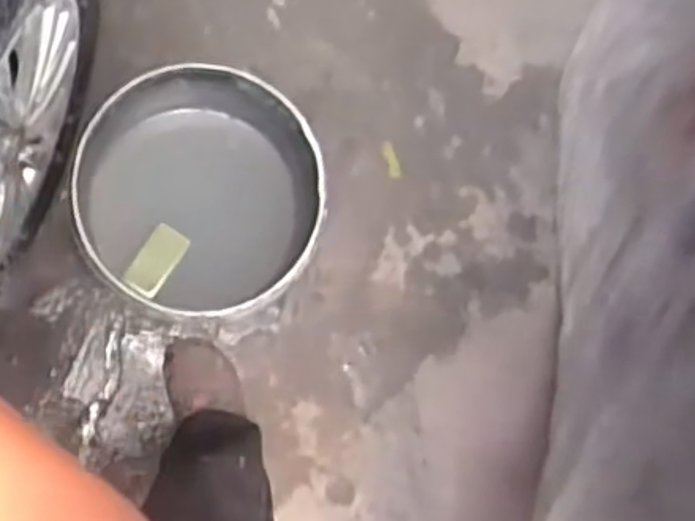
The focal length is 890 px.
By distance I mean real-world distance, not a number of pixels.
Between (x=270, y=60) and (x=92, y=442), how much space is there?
676mm

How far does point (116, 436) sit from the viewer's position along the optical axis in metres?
1.31

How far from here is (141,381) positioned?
1.32 metres

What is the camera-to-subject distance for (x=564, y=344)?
139.7 cm

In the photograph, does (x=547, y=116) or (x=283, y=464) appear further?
(x=547, y=116)

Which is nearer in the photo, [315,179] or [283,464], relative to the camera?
[315,179]

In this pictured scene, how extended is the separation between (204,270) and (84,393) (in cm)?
31.1

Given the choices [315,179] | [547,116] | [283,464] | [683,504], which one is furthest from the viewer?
[547,116]

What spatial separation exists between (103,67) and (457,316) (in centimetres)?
70.0

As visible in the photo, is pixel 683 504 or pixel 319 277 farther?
pixel 319 277

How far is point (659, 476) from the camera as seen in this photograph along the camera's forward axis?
101.4 centimetres

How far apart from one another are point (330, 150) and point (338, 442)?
461 millimetres

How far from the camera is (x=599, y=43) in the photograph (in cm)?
156.8

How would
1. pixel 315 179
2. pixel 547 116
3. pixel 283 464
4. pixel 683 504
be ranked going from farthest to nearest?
pixel 547 116 > pixel 283 464 > pixel 315 179 > pixel 683 504

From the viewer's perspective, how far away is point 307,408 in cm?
138.1

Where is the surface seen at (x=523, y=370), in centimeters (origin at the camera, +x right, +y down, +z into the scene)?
(25.2, 16.4, 141.7)

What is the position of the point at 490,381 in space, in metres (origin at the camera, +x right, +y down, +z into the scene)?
(0.206, 0.183, 1.426)

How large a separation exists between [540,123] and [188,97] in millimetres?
655

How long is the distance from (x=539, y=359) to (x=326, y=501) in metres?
0.38

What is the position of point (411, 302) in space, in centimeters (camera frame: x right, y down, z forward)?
(9.2, 6.5, 144.7)

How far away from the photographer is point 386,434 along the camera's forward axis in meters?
1.39

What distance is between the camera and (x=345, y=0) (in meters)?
1.48

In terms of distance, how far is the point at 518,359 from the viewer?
56.06 inches
